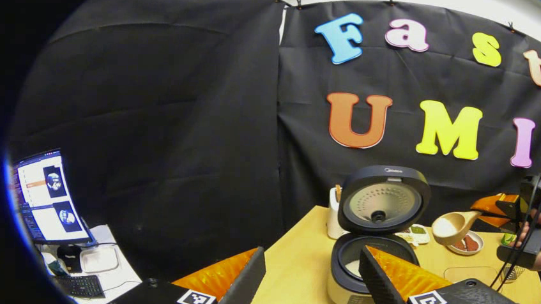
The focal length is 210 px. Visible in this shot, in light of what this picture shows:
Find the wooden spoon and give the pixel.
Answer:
(453,227)

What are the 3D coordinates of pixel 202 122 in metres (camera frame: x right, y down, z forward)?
(-0.282, -0.138, 0.801)

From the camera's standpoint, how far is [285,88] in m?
1.016

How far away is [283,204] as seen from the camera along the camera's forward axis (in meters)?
1.154

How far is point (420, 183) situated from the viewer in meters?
0.322

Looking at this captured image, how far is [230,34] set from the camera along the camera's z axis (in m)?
0.779

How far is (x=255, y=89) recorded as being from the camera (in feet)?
3.083

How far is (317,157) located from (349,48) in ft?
2.166

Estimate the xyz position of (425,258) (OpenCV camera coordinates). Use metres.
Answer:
(0.493, 0.408, 0.442)

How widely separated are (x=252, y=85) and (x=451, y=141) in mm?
982

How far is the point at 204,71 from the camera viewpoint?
0.755m

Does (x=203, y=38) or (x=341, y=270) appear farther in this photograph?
(x=203, y=38)

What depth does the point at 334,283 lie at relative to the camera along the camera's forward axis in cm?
33.4

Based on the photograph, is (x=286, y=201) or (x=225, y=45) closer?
(x=225, y=45)

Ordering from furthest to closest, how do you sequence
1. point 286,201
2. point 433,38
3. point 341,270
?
point 286,201 > point 433,38 > point 341,270

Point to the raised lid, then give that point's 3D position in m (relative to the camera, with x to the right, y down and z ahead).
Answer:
[384,198], at (0.255, 0.122, 0.400)

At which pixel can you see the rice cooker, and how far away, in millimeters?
(346, 278), 326 millimeters

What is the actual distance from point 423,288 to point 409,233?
0.770 metres

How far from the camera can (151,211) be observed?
26.80 inches

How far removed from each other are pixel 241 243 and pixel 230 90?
85.9cm
